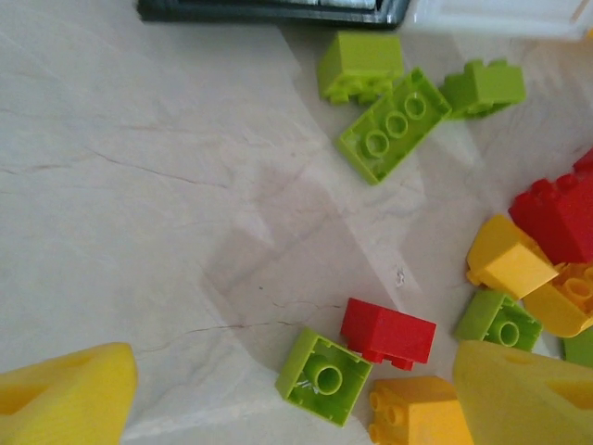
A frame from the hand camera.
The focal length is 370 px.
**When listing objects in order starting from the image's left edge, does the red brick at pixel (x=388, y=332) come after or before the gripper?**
after

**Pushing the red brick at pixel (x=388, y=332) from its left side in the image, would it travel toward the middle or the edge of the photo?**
the edge

